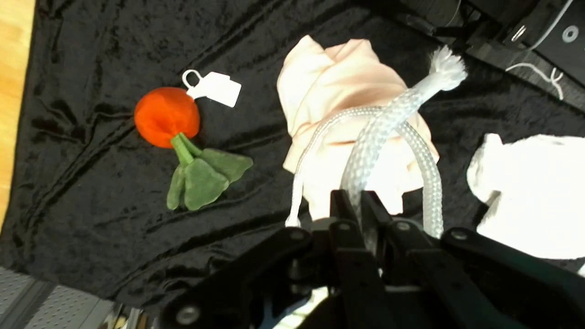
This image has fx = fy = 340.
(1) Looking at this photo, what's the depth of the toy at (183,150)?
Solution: 42.1 cm
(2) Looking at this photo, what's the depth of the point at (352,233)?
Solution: 12.3 cm
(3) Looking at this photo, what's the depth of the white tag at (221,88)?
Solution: 46.1 cm
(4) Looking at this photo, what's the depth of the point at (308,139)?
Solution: 41.9 cm
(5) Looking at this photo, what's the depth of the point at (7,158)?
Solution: 50.3 cm
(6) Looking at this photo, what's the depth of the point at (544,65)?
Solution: 45.5 cm
